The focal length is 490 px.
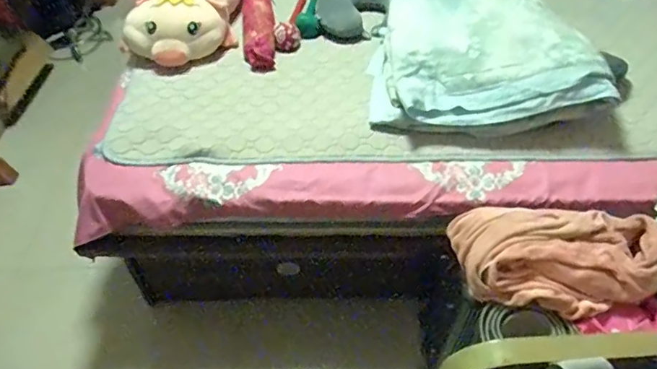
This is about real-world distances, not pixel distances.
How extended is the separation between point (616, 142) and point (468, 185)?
1.193ft

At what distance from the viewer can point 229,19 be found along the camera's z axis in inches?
56.92

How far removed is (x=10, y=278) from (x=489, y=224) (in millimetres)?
1563

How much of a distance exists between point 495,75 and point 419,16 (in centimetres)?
24.7

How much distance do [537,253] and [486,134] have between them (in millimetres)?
390

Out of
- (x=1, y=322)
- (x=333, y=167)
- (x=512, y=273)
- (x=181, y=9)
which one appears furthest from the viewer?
(x=1, y=322)

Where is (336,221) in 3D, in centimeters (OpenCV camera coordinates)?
(2.0, 9.2, 122.6)

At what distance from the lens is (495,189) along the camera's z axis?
1.159 m

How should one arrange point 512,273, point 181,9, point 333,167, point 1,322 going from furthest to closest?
point 1,322 > point 181,9 > point 333,167 > point 512,273

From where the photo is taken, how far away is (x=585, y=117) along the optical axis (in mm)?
1151

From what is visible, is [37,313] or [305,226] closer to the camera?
[305,226]

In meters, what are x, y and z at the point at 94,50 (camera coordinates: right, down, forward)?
(-1.189, -0.678, 2.426)

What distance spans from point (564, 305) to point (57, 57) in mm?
2521

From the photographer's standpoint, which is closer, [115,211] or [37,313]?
[115,211]

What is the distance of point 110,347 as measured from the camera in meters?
1.543

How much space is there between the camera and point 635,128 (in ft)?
3.987

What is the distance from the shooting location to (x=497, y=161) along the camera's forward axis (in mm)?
1195

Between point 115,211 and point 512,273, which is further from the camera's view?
point 115,211

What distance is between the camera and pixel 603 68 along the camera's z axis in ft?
3.679

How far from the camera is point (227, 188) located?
1182 mm

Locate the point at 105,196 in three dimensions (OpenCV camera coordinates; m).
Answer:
(-0.556, 0.030, 1.205)

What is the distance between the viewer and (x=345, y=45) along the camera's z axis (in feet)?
4.812

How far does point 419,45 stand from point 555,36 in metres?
0.320
